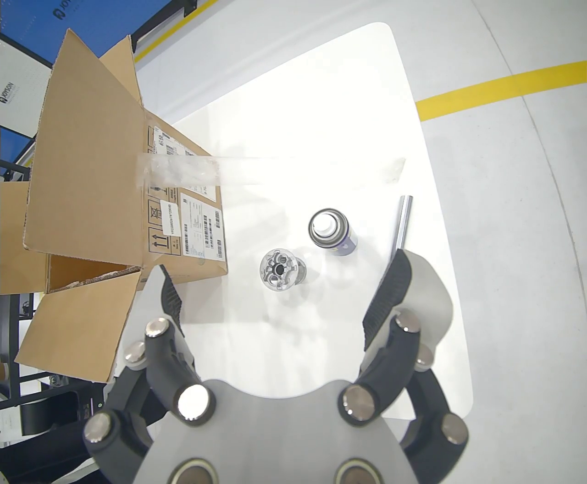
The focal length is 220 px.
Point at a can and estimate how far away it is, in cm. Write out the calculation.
Position in the image: (331, 232)
Edges: (314, 243), (349, 224)
Apparent size = √((349 - 314)² + (243 - 224)²) = 40 px
Real size ≈ 4.2 cm
Distance = focal length × real size / apparent size = 220 × 4.2 / 40 = 23.1 cm
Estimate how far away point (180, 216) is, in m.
0.325
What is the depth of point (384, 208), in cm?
30.4
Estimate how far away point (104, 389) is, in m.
1.289
